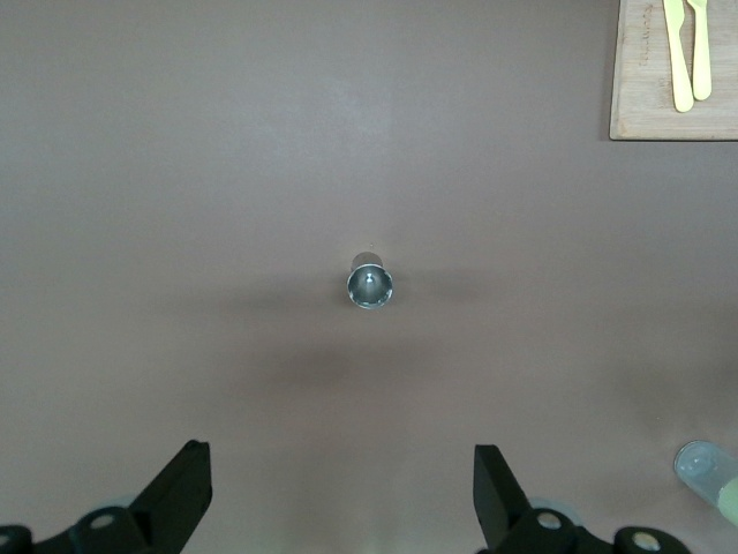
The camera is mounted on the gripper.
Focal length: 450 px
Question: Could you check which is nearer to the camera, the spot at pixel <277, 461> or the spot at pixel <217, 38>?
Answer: The spot at pixel <217, 38>.

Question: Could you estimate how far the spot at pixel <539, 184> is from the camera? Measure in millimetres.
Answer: Around 575 mm.

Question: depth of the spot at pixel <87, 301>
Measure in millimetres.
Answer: Around 562 mm.

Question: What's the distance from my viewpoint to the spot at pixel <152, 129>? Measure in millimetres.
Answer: Around 526 mm.

